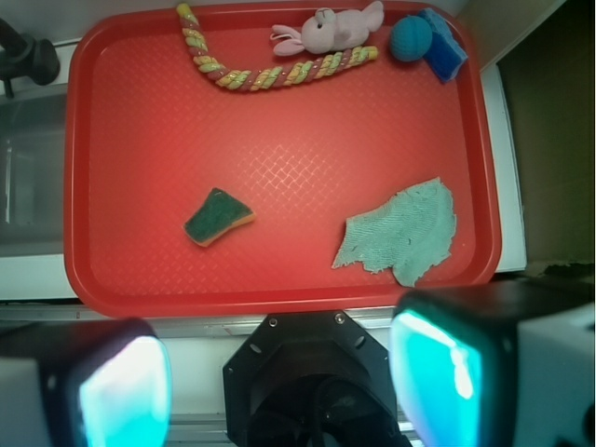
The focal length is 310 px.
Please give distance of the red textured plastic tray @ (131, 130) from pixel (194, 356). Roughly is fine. about 228 mm
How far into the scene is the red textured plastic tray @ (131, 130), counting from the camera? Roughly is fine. about 300 mm
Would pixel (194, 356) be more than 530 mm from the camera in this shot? no
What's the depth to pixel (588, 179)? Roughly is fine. about 234 mm
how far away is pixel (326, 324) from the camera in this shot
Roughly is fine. about 268 mm
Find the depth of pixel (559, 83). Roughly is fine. about 249 mm
